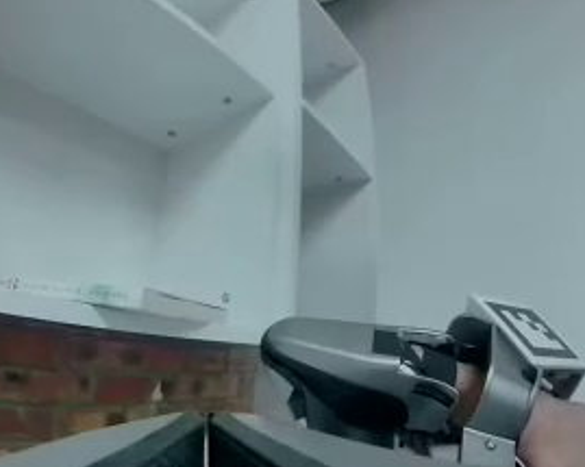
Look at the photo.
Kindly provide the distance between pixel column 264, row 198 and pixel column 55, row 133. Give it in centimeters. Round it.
The distance is about 31 cm.
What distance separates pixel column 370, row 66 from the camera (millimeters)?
Around 1162 mm.
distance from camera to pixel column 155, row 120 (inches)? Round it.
That's 18 in.
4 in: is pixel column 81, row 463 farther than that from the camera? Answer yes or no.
No.
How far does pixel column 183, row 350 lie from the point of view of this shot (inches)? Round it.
The camera is 23 in from pixel column 183, row 350.
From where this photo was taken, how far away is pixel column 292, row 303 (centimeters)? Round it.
Depth: 36 cm.
